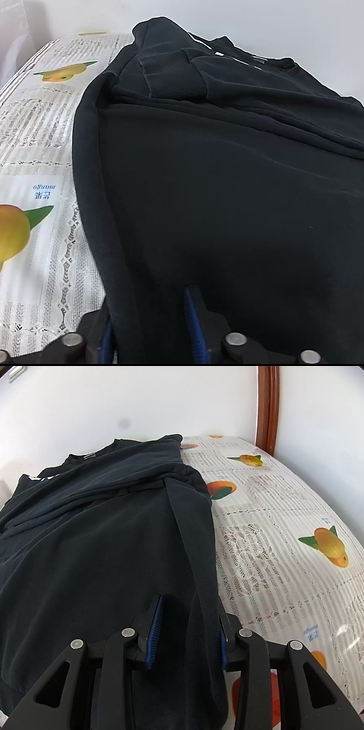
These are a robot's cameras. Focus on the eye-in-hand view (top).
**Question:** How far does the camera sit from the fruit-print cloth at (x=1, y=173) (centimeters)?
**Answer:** Roughly 15.5 centimeters

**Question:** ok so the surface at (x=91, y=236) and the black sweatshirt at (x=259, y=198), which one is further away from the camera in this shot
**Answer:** The black sweatshirt at (x=259, y=198)

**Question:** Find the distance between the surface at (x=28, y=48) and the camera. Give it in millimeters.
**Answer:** Roughly 394 millimeters

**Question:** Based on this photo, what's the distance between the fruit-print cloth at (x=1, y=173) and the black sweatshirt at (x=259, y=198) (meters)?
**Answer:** Roughly 0.189 meters

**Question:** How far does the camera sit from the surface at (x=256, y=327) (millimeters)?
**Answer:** Roughly 111 millimeters

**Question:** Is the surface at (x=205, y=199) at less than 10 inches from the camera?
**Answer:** Yes

